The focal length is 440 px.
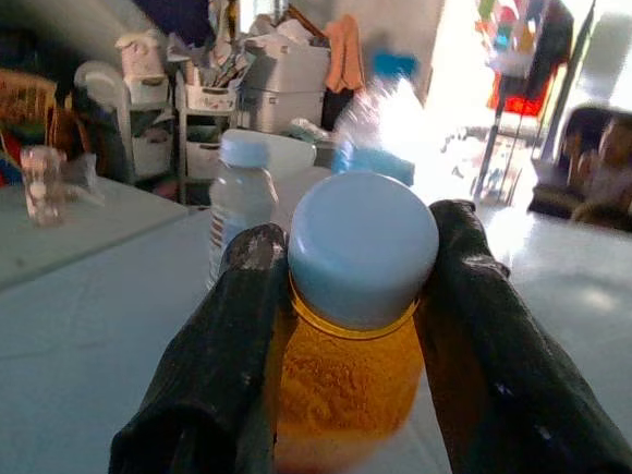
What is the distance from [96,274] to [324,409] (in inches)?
13.46

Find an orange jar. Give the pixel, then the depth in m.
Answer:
(349, 344), 0.091 m

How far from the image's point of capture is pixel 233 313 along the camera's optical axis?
0.07 meters

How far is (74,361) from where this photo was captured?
0.29m

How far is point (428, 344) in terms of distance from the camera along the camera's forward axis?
0.09m

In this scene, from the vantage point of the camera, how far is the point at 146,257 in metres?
0.43

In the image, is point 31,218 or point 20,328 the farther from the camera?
point 31,218

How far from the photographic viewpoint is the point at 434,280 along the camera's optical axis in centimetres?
8.2

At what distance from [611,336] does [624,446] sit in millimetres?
423

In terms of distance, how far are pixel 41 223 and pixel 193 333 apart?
3.707ft

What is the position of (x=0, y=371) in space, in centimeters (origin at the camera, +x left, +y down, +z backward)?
(19.3, 8.2, -26.9)

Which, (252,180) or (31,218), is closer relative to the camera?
(252,180)

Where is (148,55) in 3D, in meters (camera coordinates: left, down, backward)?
(0.593, -0.645, -1.527)

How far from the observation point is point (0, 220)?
3.336 ft

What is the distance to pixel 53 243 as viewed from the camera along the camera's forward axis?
37.54 inches

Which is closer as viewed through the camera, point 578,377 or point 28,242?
point 578,377

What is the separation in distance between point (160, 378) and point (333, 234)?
1.42 inches

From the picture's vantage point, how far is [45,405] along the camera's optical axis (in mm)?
251
